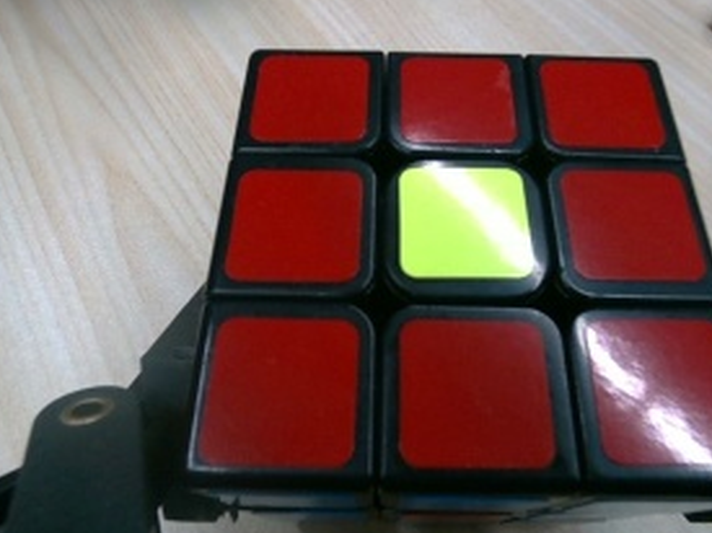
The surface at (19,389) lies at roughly 12.1 cm from the camera.
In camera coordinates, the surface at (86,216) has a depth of 13.7 cm.
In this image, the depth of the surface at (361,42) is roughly 15.8 cm.
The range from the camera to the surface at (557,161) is 6.2 cm.
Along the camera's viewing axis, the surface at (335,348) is 5.4 cm out.
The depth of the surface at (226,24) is 16.2 cm.
